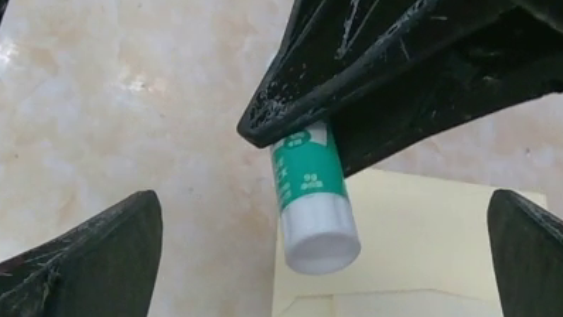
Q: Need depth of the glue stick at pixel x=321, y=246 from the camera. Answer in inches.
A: 6.0 in
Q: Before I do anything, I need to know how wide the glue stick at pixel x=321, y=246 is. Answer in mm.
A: 18 mm
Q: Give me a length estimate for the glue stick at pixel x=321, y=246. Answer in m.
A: 0.039 m
